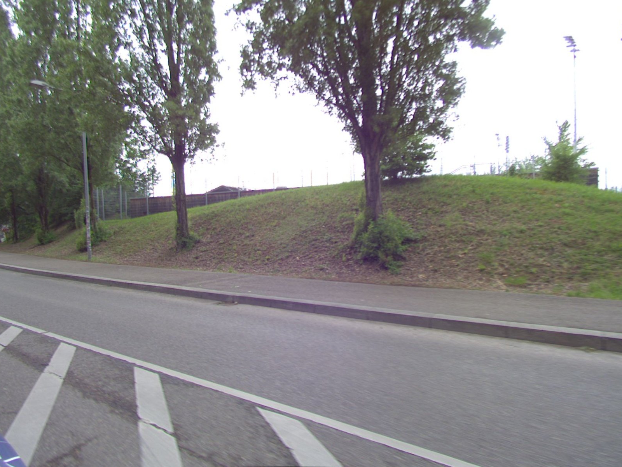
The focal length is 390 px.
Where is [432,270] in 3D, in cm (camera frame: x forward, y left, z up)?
(1064, -326, -97)

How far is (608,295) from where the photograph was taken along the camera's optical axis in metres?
7.74

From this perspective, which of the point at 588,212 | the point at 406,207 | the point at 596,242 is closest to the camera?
the point at 596,242

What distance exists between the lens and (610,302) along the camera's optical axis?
7033 mm

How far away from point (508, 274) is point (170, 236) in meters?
16.0

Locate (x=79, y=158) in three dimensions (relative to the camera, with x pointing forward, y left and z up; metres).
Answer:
(22.83, 14.14, 4.45)

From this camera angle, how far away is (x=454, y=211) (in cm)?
1316

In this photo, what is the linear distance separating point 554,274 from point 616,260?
1276 millimetres

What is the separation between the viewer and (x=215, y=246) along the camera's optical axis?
1706 centimetres

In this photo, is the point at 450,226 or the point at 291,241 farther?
the point at 291,241

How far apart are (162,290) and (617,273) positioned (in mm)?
10513

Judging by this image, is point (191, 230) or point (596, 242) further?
point (191, 230)

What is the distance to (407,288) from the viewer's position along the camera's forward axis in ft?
29.9

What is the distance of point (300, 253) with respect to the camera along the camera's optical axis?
13891mm

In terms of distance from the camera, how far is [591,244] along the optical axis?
9.91 m

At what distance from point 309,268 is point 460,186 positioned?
6612 millimetres

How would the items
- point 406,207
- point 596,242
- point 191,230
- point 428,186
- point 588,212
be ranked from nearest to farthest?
point 596,242 < point 588,212 < point 406,207 < point 428,186 < point 191,230

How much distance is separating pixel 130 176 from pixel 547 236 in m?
39.6

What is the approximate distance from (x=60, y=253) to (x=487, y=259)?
84.0 ft

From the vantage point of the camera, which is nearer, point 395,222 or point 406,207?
point 395,222

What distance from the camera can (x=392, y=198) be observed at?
49.6ft

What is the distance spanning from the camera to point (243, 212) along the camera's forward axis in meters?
19.3

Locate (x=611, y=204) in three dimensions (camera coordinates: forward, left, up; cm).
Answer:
(1140, -840, 80)
